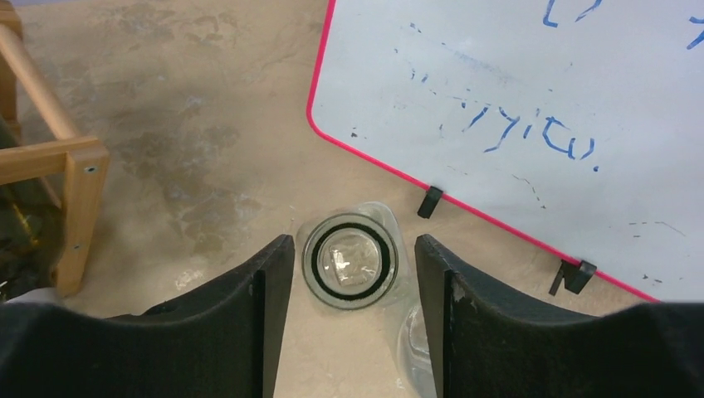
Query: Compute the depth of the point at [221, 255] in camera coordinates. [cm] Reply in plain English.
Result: Along the camera's viewing axis, the point at [221, 255] is 36 cm out.
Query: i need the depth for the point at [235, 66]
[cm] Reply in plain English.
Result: The distance from the camera to the point at [235, 66] is 39 cm.
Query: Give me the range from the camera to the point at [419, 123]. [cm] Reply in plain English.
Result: The z-distance from the camera to the point at [419, 123] is 31 cm.
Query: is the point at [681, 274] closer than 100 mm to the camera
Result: No.
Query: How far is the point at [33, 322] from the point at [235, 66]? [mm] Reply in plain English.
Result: The straight-line distance between the point at [33, 322] and the point at [235, 66] is 409 mm.
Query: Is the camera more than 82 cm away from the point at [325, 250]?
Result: No.
